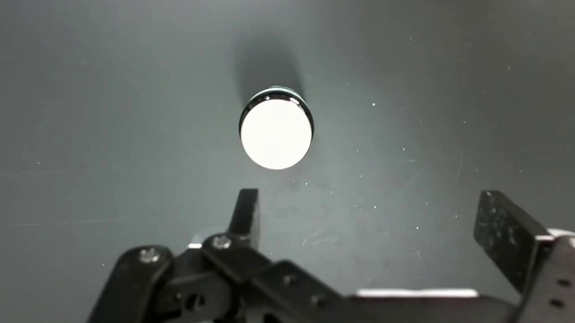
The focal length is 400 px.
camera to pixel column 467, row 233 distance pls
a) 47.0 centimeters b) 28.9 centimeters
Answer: a) 47.0 centimeters
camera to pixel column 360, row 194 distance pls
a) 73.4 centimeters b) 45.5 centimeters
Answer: b) 45.5 centimeters
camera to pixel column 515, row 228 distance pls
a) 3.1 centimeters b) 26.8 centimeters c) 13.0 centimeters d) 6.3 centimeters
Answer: c) 13.0 centimeters
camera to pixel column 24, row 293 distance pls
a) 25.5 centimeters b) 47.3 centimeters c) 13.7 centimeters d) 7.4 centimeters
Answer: b) 47.3 centimeters
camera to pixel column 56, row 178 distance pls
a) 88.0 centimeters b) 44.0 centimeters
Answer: b) 44.0 centimeters
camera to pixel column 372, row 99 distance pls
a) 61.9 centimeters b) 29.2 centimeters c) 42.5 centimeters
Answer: c) 42.5 centimeters
